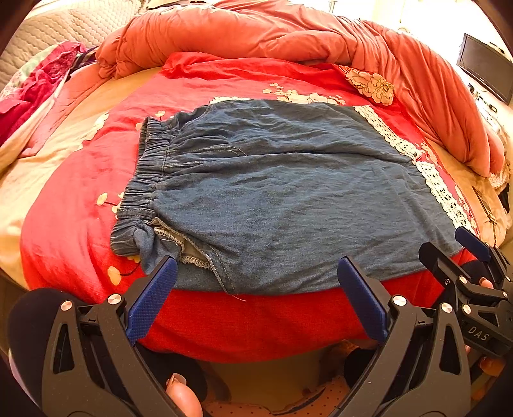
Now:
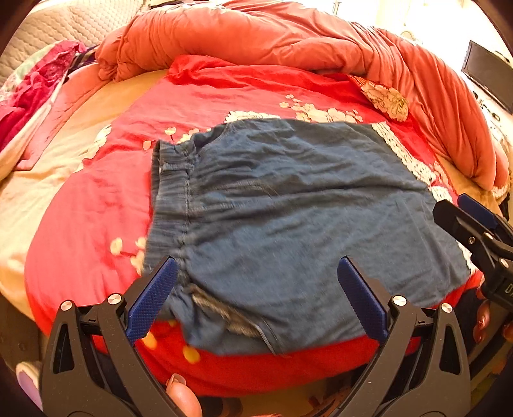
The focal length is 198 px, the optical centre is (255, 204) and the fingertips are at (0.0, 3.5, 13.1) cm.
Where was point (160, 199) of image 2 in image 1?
[142, 159]
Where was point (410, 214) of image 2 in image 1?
[388, 179]
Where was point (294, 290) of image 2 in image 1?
[249, 227]
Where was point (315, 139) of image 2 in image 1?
[292, 116]
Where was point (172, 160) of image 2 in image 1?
[157, 132]
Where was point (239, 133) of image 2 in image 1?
[219, 111]
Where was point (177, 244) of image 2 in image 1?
[150, 189]
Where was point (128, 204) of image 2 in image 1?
[117, 167]
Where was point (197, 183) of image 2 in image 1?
[175, 147]
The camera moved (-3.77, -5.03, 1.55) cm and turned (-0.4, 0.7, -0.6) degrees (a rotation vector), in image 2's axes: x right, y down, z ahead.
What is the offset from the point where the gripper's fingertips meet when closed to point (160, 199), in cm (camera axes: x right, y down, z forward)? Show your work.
In image 1: (142, 159)
Lens distortion: too large to triangulate
Depth ≈ 18.3 cm
Right of the camera ≈ -9.6 cm
Down from the camera ≈ -0.6 cm
From the fingertips = (right, down, depth) − fingertips = (-9.6, -0.6, 18.3) − (0.0, 3.5, 13.1) = (-9.6, -4.1, 5.2) cm
Between the fingers? no
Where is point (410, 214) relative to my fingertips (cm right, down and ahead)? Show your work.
In image 1: (388, 179)
Lens distortion: too large to triangulate
Depth ≈ 22.5 cm
Right of the camera ≈ 22.8 cm
Down from the camera ≈ 1.5 cm
From the fingertips = (right, down, depth) − fingertips = (22.8, 1.5, 22.5) − (0.0, 3.5, 13.1) = (22.8, -2.0, 9.4) cm
Between the fingers? no
